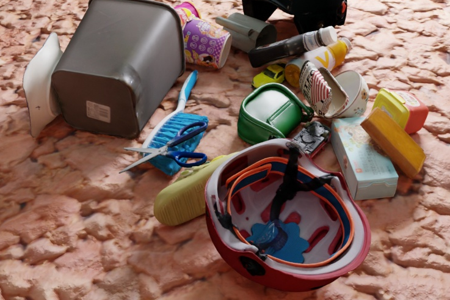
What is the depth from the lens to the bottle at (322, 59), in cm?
124.4
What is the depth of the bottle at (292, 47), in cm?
119.3
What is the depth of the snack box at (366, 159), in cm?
101.2
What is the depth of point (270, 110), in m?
1.04
